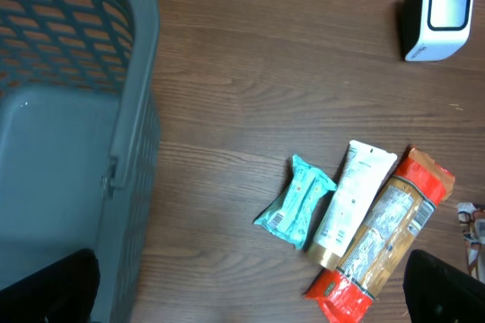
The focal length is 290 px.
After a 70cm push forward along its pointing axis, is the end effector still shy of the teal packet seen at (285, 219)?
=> no
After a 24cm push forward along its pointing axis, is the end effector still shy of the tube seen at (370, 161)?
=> yes
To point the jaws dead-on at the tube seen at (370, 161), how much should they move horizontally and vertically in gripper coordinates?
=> Shift 19.6cm right and 13.1cm down.
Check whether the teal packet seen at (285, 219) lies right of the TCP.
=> yes
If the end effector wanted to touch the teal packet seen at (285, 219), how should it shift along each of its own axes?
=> Shift 5.6cm right, 19.8cm down and 28.5cm forward.
